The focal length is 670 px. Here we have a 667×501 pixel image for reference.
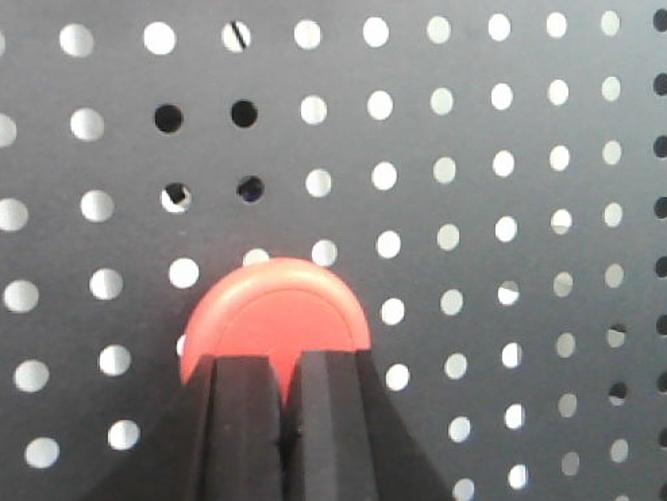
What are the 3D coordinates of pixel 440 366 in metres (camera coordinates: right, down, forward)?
(0.027, 0.029, 0.171)

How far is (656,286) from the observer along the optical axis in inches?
7.72

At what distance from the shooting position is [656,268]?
197 mm

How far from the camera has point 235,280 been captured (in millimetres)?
131

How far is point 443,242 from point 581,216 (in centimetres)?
4.2

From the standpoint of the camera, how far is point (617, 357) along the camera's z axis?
193mm

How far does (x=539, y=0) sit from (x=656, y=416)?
122mm

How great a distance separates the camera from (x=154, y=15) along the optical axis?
5.36 inches

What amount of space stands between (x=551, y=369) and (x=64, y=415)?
124mm

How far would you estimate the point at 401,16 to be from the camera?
0.515 feet

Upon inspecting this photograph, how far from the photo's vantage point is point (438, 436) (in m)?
0.173

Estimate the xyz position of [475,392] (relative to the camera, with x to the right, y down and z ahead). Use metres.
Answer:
(0.036, 0.036, 0.176)

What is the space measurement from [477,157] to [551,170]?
0.075ft

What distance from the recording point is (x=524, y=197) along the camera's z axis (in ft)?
0.575

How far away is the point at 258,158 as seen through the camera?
14.8 centimetres

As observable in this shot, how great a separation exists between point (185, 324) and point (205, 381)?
4.6cm

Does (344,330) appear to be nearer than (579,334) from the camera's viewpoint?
Yes

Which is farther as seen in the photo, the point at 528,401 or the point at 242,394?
the point at 528,401

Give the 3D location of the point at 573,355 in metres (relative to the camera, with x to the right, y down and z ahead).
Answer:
(0.064, 0.028, 0.187)

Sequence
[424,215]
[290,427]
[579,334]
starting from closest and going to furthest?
[290,427]
[424,215]
[579,334]

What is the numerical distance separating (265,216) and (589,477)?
12.0cm

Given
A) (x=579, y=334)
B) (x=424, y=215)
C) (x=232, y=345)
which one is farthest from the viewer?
(x=579, y=334)
